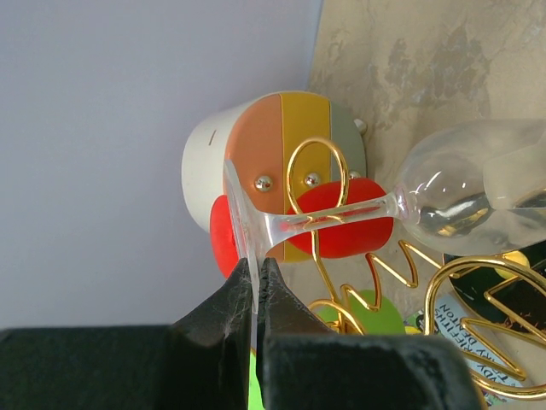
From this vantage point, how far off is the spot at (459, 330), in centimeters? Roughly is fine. 41 centimeters, roughly.
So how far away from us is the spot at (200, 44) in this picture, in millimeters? Looks like 528 millimeters.
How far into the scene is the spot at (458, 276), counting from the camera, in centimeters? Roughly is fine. The spot at (458, 276) sits about 41 centimeters away.
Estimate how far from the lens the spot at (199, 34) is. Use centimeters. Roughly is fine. About 52 centimeters.
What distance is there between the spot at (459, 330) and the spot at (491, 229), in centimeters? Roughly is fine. About 33 centimeters apart.
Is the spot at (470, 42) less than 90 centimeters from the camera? yep
